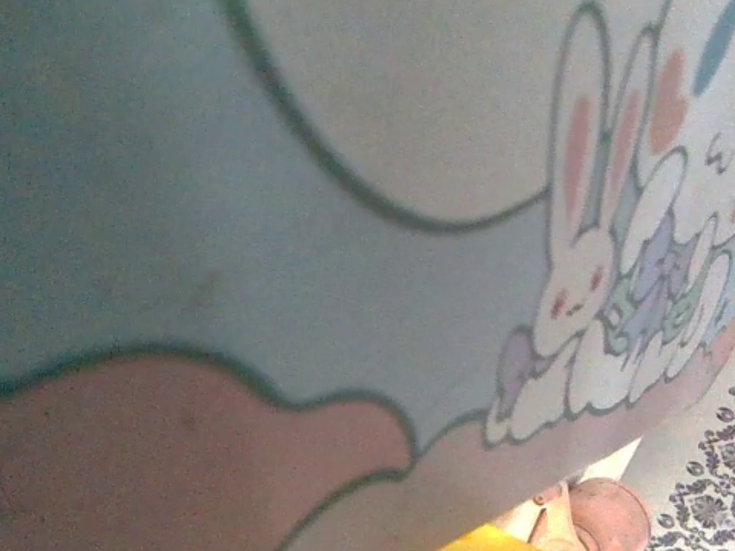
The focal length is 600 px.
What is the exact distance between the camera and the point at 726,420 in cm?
56.3

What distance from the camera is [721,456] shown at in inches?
22.03

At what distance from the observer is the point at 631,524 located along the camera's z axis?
1.187 ft

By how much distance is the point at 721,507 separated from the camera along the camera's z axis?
55.2 cm

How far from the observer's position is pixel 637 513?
14.57 inches

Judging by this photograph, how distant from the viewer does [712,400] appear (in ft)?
1.878
